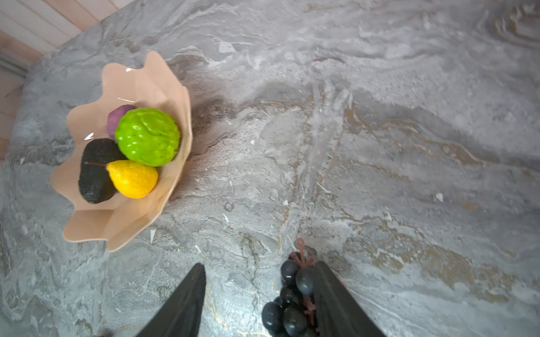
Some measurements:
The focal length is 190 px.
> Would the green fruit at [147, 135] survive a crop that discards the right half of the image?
yes
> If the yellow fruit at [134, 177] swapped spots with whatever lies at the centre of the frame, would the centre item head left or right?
left
